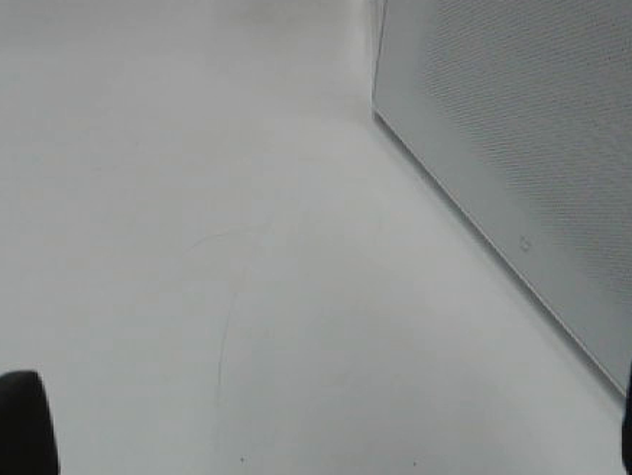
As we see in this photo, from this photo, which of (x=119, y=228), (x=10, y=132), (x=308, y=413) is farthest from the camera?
(x=10, y=132)

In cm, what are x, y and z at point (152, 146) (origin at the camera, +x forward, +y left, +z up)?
(53.3, 12.0, 6.7)

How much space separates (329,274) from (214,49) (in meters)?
0.256

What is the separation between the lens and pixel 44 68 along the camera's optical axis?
587 millimetres

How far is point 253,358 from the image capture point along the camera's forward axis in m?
0.420

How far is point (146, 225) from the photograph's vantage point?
48.4cm

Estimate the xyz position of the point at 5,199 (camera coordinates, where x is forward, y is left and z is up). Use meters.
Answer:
(0.494, 0.210, 0.026)

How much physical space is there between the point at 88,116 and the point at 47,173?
0.065 m

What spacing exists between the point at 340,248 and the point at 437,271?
0.066 metres

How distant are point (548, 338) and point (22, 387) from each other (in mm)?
376

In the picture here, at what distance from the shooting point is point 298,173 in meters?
0.522

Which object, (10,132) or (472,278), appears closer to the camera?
(472,278)

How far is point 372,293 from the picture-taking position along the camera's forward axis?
1.489ft

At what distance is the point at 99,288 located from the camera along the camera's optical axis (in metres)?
0.448

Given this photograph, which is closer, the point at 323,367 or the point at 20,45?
the point at 323,367

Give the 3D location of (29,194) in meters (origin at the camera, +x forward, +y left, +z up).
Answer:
(0.497, 0.195, 0.029)

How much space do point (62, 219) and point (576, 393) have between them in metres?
0.344

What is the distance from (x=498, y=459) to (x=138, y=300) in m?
0.231

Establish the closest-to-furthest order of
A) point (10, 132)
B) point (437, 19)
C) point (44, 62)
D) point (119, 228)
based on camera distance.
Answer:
point (437, 19), point (119, 228), point (10, 132), point (44, 62)

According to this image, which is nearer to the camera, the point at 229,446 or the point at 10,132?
the point at 229,446

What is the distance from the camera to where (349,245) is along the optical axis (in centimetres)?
47.9

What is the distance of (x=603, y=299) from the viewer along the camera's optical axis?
0.392 meters

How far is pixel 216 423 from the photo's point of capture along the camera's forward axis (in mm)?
393
